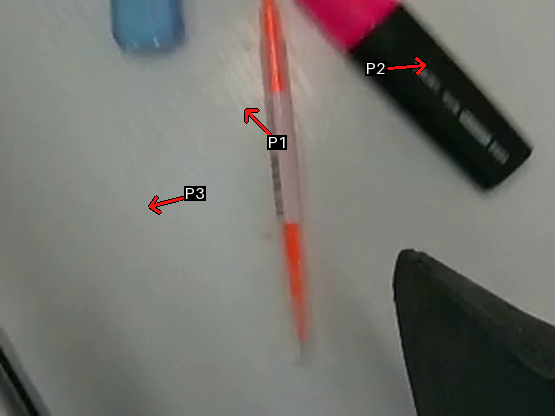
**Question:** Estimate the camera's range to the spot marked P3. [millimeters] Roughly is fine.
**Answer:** 278

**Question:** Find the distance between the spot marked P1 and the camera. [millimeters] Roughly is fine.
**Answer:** 277

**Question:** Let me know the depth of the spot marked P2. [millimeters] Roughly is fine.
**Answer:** 263

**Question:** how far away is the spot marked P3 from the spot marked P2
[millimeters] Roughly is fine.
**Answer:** 114

